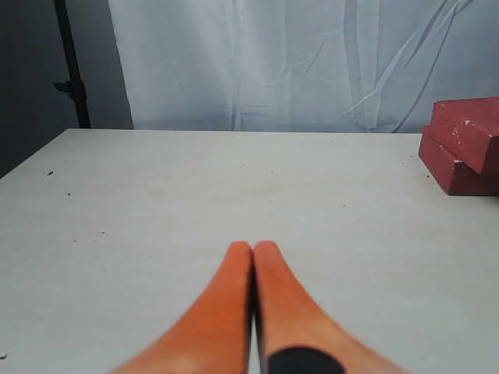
**you're the gripper. is the brick located at x=458, y=179 less than 100 cm from your fingertips?**
yes

